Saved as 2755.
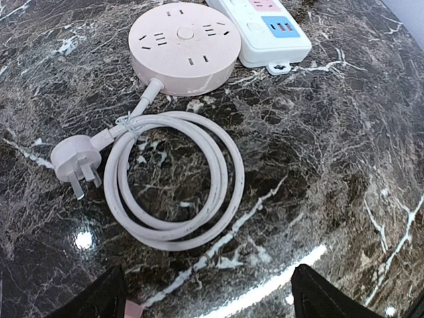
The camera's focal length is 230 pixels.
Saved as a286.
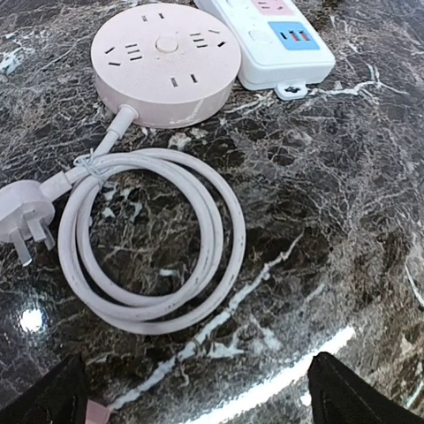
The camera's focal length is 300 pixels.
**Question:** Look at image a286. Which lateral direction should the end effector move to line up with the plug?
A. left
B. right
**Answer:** A. left

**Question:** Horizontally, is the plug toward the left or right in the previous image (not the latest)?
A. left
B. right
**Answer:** A. left

